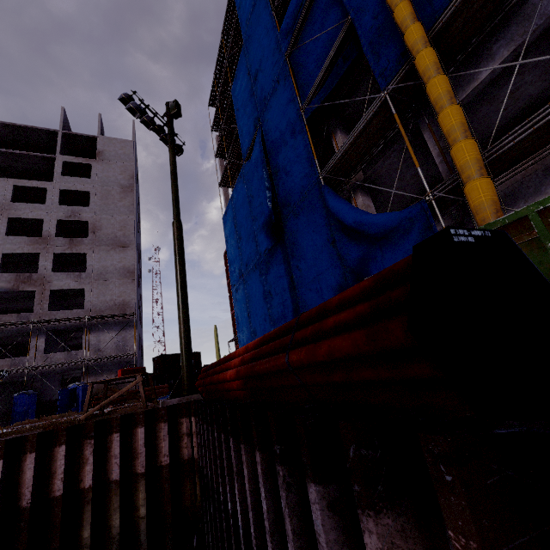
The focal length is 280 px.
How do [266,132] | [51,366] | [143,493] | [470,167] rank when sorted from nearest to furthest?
[470,167], [143,493], [266,132], [51,366]

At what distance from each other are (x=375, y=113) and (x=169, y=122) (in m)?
7.85

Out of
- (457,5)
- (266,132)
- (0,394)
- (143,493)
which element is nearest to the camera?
(143,493)

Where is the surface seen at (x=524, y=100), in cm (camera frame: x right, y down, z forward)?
(868, -605, 956)

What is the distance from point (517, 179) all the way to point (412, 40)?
4.49 meters

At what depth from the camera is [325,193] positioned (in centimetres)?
1145

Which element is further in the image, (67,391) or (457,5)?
(67,391)

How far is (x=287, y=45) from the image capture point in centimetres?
1448

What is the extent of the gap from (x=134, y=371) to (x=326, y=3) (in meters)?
16.5

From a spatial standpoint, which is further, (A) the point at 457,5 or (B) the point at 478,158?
(A) the point at 457,5

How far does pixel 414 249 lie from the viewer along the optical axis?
1.31 m

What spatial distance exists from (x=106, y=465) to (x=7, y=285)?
96.5 feet

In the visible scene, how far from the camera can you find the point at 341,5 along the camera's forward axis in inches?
445

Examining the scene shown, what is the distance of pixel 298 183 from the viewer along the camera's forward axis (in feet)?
45.4

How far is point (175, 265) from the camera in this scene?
8.95m

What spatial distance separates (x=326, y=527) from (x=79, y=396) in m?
27.6

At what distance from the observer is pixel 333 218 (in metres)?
11.3

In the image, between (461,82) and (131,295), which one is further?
(131,295)

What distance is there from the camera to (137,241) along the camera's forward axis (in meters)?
34.5

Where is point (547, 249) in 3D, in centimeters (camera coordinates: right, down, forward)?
(330, -31, 333)

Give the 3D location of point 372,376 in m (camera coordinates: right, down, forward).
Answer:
(0.52, 0.54, 1.47)

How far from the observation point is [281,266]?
627 inches

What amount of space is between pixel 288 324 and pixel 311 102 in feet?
45.5
